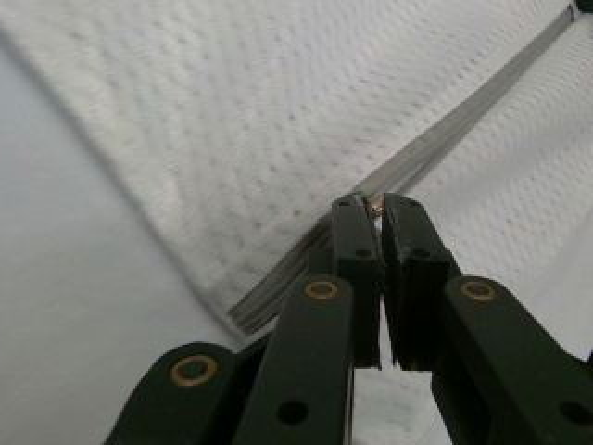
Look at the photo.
depth reading for the point at (536, 238) ... 16.7 cm
lens-to-point at (388, 160) distance ... 13.9 cm
dist the point at (143, 39) to the point at (536, 238) ... 16.8 cm
distance between the point at (73, 47) and the point at (225, 312) ... 8.0 cm
range to the point at (73, 47) ... 11.1 cm
nearer to lens (the point at (143, 39) / the point at (547, 156)) ... the point at (143, 39)
